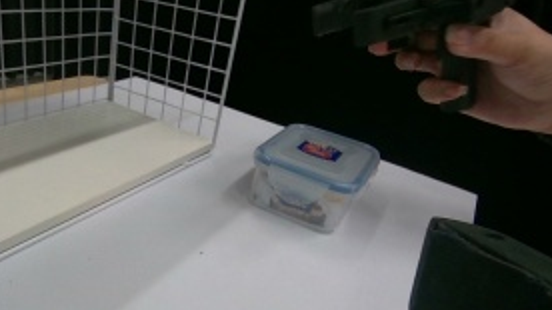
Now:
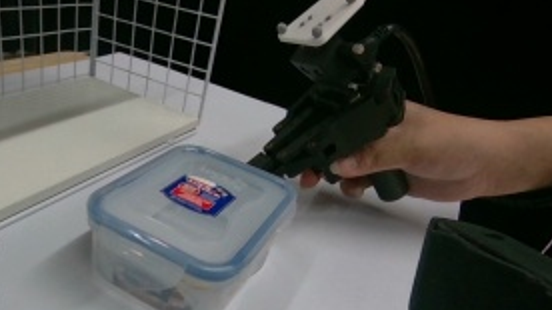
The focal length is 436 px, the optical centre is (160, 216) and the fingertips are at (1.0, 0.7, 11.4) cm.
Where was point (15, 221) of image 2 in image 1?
[35, 242]
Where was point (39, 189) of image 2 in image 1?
[57, 211]
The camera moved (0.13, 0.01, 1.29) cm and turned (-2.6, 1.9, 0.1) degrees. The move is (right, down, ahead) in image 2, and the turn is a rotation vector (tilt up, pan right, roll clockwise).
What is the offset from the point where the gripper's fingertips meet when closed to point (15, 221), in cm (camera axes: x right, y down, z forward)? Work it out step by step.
Match in image 1: (35, 242)
Lens distortion: small
Without the rotation = (35, 242) rotated by (2.6, -1.9, -0.1) degrees = (19, 223)
Shift in x = 19 - 15 = 4 px, too small to triangulate
Depth ≈ 29.0 cm
Right of the camera = (x - centre x) × depth / focal length = (15 - 160) × 29.0 / 436 = -9.6 cm
Down from the camera = (y - centre y) × depth / focal length = (221 - 216) × 29.0 / 436 = 0.3 cm
Offset = (right, down, depth) - fingertips = (-9.6, 0.3, 29.0) - (1.0, 0.7, 11.4) = (-10.6, -0.4, 17.6) cm
Between the fingers? no
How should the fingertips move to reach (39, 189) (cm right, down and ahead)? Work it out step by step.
Match in image 1: (57, 211)
Lens distortion: small
Without the rotation = (57, 211) rotated by (2.6, -1.9, -0.1) degrees = (41, 191)
Shift in x = 41 - 39 = 2 px, too small to triangulate
Depth ≈ 30.5 cm
Right of the camera = (x - centre x) × depth / focal length = (39 - 160) × 30.5 / 436 = -8.5 cm
Down from the camera = (y - centre y) × depth / focal length = (189 - 216) × 30.5 / 436 = -1.9 cm
Offset = (right, down, depth) - fingertips = (-8.5, -1.9, 30.5) - (1.0, 0.7, 11.4) = (-9.5, -2.6, 19.1) cm
Between the fingers? no
